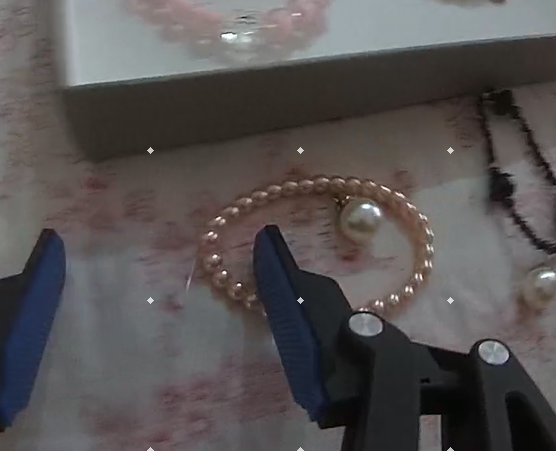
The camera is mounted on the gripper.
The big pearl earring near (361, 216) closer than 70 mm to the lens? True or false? false
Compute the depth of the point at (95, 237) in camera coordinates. 124 mm
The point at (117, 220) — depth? 128 mm
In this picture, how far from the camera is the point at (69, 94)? 104 mm
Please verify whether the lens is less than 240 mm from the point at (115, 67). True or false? true
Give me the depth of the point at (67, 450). 98 mm
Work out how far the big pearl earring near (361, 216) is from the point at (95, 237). 79 mm
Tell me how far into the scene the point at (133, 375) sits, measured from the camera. 111 mm
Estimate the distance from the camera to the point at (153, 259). 125 mm
